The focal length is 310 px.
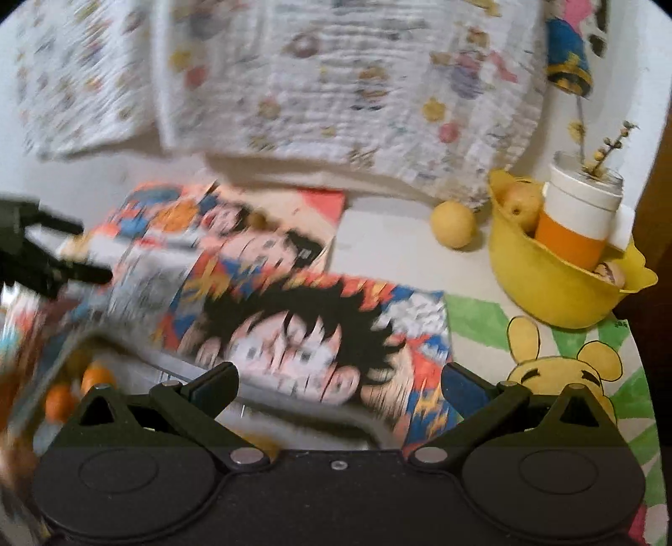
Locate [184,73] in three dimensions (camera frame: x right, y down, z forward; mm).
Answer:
(-181, -251, 267)

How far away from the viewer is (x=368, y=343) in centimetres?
26.4

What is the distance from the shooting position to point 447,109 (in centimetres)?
29.0

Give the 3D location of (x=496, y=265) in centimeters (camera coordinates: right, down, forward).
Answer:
(17.0, -2.7, 31.1)

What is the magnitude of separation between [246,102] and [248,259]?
0.631 ft

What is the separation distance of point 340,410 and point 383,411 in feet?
0.112

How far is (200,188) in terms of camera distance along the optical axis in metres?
0.442

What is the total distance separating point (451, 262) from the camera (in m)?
0.355

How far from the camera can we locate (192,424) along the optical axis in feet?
0.213

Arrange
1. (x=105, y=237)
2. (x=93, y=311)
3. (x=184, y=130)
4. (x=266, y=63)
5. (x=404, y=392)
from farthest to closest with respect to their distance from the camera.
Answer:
(x=105, y=237)
(x=184, y=130)
(x=266, y=63)
(x=93, y=311)
(x=404, y=392)

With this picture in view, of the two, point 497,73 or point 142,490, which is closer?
point 142,490

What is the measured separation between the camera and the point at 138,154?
0.417 metres

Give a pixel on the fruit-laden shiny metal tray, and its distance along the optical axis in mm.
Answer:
(261, 403), 209 mm

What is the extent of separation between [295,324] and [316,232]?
0.500ft

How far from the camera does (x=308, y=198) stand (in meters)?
0.420

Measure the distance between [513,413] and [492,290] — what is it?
281 millimetres

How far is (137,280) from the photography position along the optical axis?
299 mm
